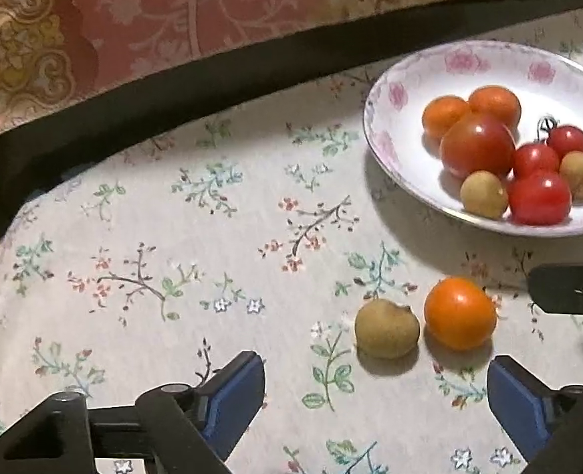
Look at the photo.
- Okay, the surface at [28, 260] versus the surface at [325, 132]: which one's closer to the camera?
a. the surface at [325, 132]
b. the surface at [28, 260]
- b. the surface at [28, 260]
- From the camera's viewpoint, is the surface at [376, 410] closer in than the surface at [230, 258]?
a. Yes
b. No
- a. Yes
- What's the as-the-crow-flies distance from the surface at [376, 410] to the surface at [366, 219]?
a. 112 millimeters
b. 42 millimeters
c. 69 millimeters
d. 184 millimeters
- a. 112 millimeters
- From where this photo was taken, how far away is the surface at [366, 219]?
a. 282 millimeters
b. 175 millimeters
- a. 282 millimeters
